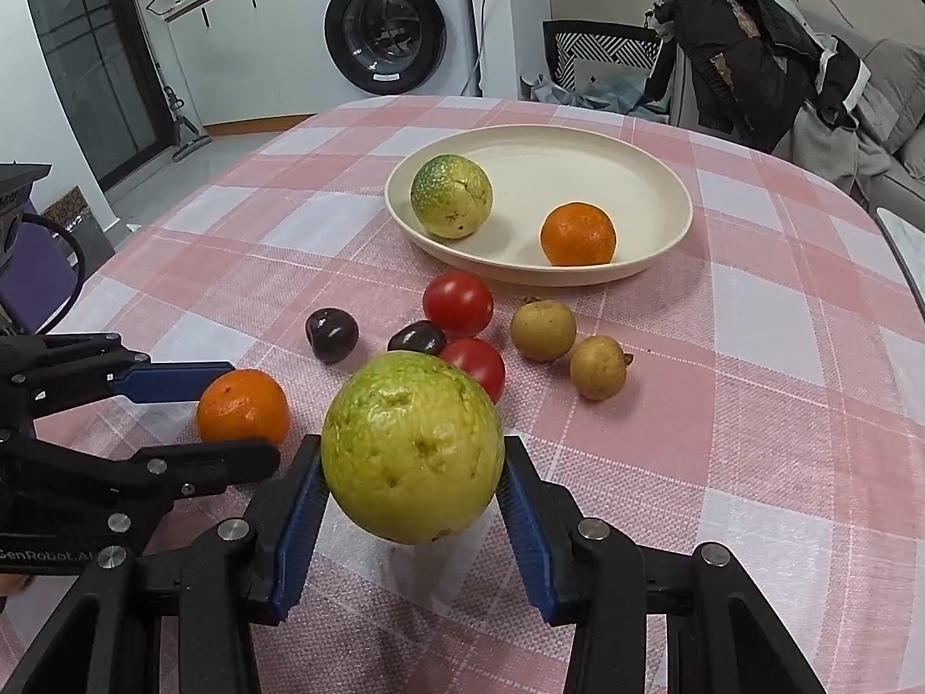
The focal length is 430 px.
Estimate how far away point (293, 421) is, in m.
0.18
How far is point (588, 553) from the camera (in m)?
0.07
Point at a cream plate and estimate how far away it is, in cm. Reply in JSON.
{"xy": [540, 169], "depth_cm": 28.3}
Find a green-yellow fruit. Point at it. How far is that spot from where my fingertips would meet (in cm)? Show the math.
Where the fingertips would meet: at (415, 460), depth ~ 12.9 cm
Green-yellow fruit: at (412, 439), depth ~ 8.9 cm
Ahead = object depth - fingertip depth = 8.9 - 12.9 = -4.0 cm
Right of the fingertips ~ -0.1 cm
Down from the fingertips ~ -1.6 cm
Total distance = sqrt(ahead**2 + right**2 + down**2) = sqrt((-4.0)**2 + (-0.1)**2 + (-1.6)**2) = 4.3 cm
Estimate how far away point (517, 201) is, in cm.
26.1
